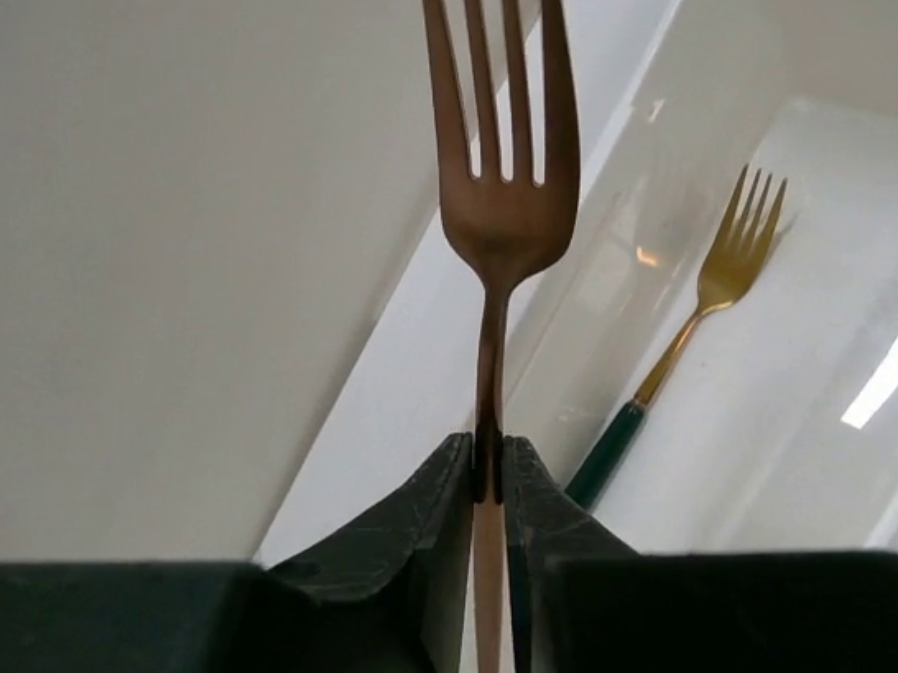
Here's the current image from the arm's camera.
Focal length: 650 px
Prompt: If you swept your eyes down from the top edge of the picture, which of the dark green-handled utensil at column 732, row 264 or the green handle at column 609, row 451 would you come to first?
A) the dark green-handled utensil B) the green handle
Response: A

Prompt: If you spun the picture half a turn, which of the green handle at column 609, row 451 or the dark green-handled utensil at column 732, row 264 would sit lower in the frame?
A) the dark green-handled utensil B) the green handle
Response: A

